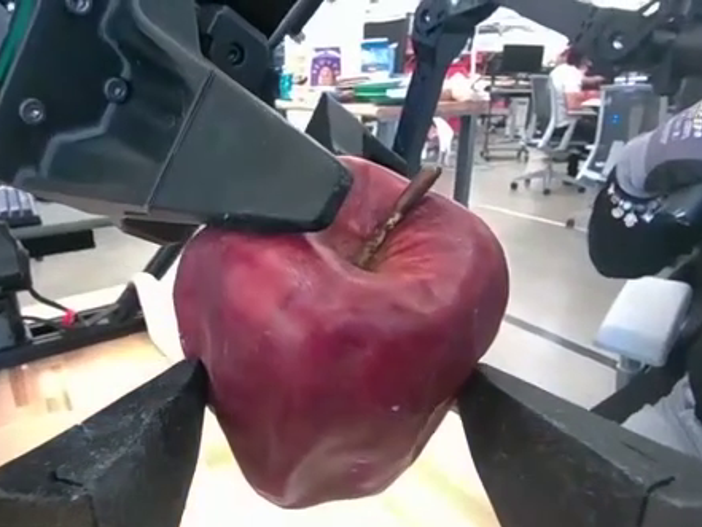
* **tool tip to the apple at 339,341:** 25 mm
